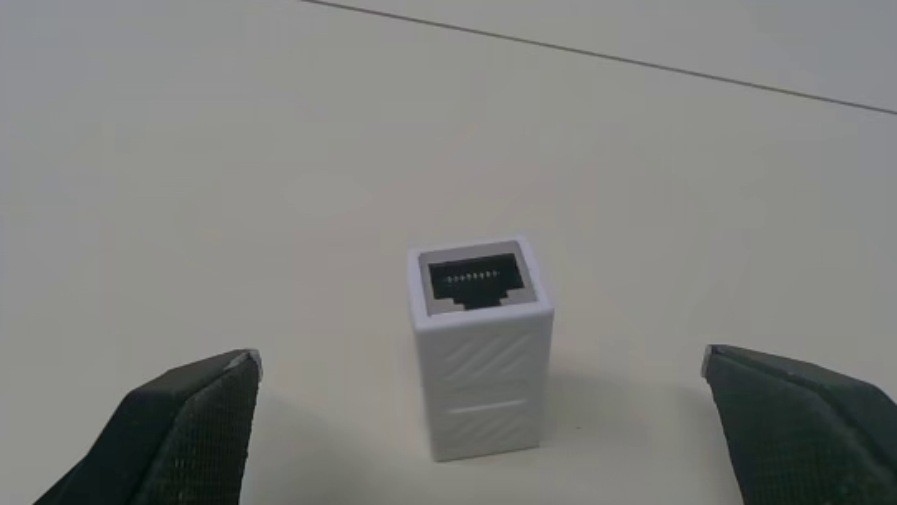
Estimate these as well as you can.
**Question:** How much jaw opening does the white coupler seen at column 482, row 384 require? In centimeters, please.
**Answer:** 2.0 centimeters

**Question:** Tell me the distance between the camera and the white coupler seen at column 482, row 384.
[a] 18.6 centimeters
[b] 33.6 centimeters
[c] 10.2 centimeters
[d] 5.7 centimeters
**Answer:** c

